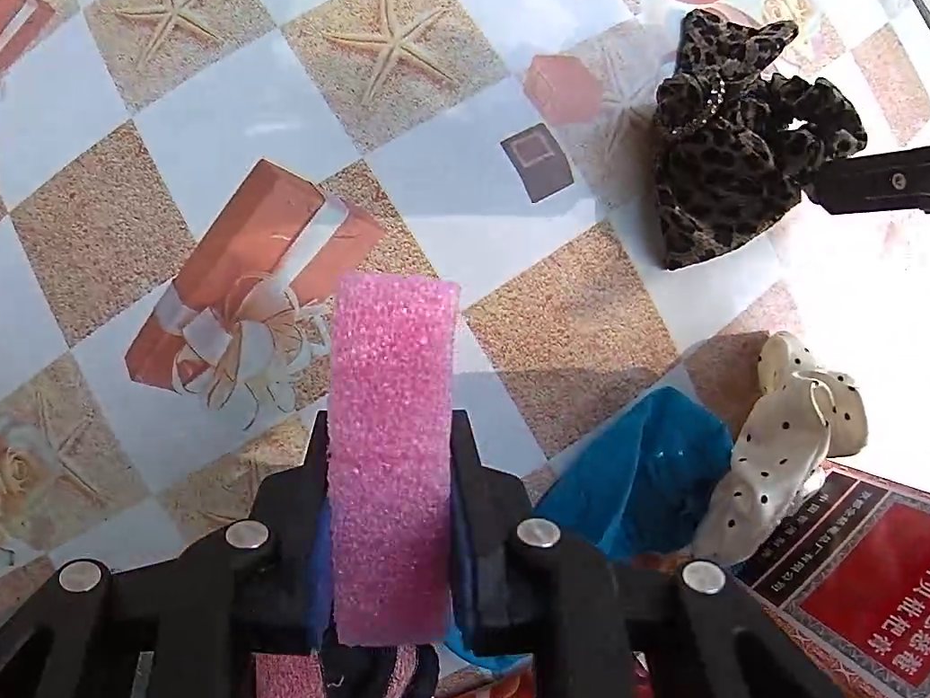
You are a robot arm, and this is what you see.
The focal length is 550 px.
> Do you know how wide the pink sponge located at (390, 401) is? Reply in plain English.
Around 2.0 cm across.
